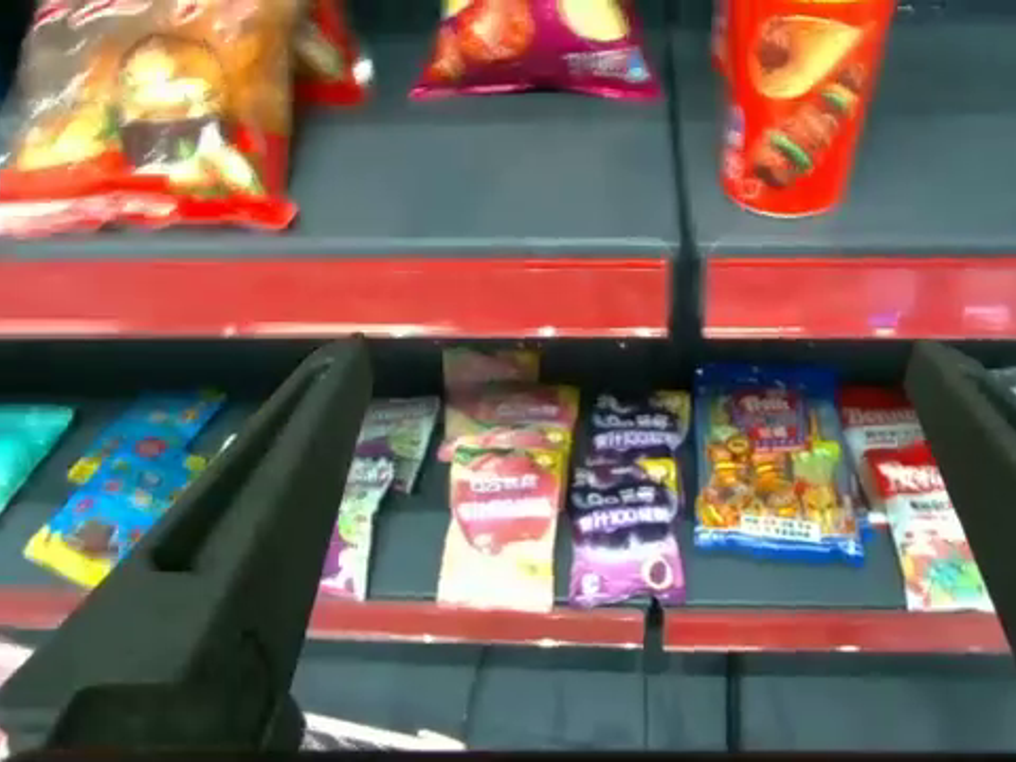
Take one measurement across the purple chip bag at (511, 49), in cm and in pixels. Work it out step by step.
Actual size ≈ 13.7 cm
Edges: (434, 49), (642, 49)
Size in the image = 642 − 434 = 208 px
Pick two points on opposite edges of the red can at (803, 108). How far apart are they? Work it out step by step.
Actual size ≈ 6.5 cm
Edges: (729, 107), (867, 109)
Size in the image = √((867 − 729)² + (109 − 107)²) = 138 px
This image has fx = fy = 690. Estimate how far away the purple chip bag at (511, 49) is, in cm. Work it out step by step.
Depth = focal length × actual size ÷ size in the image = 690 × 13.7 ÷ 208 = 45.4 cm
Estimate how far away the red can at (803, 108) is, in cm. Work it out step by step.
Depth = focal length × actual size ÷ size in the image = 690 × 6.5 ÷ 138 = 32.5 cm
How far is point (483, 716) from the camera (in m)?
0.96
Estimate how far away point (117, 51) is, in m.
0.37
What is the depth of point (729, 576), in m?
0.66
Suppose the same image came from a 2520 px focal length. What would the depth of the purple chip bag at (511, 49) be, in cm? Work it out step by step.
Depth = focal length × actual size ÷ size in the image = 2520 × 13.7 ÷ 208 = 166.0 cm
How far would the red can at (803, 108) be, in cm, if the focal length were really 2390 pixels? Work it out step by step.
Depth = focal length × actual size ÷ size in the image = 2390 × 6.5 ÷ 138 = 112.6 cm
